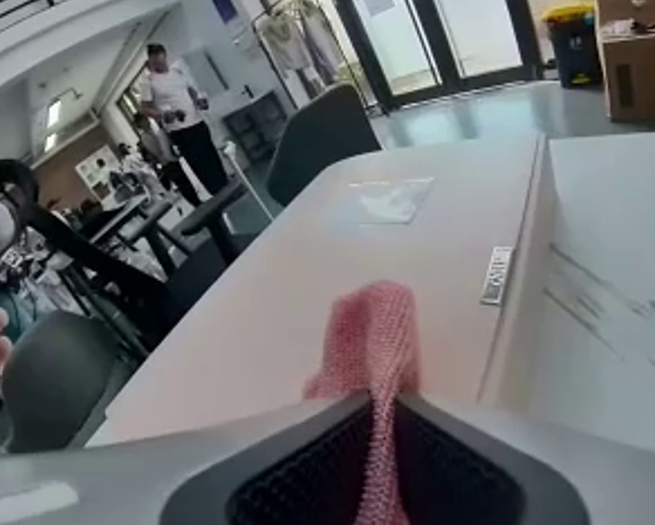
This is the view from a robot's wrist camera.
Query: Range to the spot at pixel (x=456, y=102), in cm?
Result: The camera is 265.4 cm from the spot at pixel (x=456, y=102).
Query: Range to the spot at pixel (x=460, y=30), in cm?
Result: The camera is 229.4 cm from the spot at pixel (x=460, y=30).
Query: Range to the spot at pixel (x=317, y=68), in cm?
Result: The camera is 273.9 cm from the spot at pixel (x=317, y=68).
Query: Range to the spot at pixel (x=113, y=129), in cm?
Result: The camera is 557.4 cm from the spot at pixel (x=113, y=129).
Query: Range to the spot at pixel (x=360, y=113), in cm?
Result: The camera is 100.5 cm from the spot at pixel (x=360, y=113).
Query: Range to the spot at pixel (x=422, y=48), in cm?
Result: The camera is 259.6 cm from the spot at pixel (x=422, y=48).
